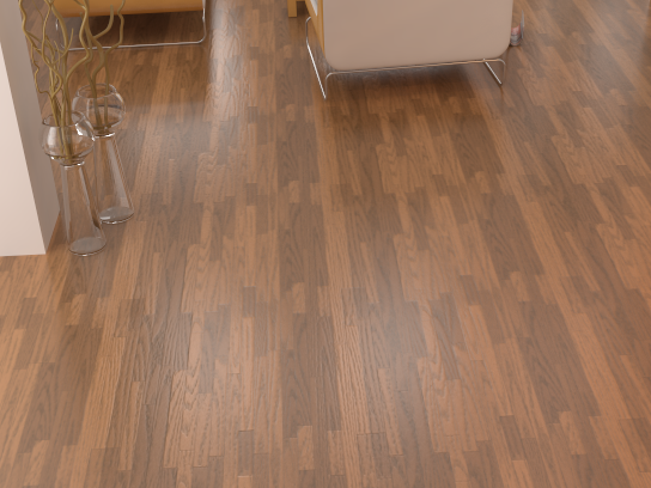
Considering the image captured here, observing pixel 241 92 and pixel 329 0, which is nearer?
pixel 329 0

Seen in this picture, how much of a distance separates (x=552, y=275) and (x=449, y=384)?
757mm

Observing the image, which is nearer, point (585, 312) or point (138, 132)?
point (585, 312)

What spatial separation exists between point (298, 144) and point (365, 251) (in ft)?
3.25

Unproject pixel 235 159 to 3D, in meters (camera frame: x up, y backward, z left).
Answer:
(0.37, -4.78, 0.40)

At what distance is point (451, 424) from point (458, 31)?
251 centimetres

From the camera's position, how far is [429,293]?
3820 millimetres

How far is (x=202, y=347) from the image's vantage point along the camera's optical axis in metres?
3.59

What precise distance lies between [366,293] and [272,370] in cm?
54

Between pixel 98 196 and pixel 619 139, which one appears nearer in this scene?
pixel 98 196

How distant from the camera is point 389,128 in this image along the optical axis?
5005 millimetres

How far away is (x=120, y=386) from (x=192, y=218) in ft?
3.57

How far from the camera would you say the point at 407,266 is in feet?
13.1

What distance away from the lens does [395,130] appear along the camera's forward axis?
16.3ft

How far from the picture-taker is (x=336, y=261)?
403cm

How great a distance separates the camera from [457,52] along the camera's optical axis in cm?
520

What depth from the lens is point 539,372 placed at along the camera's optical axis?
3.41m

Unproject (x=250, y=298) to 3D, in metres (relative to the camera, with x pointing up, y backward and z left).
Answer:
(-0.20, -3.83, 0.27)

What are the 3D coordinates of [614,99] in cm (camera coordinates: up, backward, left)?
(70, -520, -140)

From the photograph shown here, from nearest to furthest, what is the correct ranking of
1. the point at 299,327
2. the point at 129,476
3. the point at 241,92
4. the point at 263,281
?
1. the point at 129,476
2. the point at 299,327
3. the point at 263,281
4. the point at 241,92

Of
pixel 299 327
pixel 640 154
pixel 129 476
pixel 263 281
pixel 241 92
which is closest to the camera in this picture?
pixel 129 476

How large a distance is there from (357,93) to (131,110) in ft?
3.67

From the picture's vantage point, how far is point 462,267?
156 inches
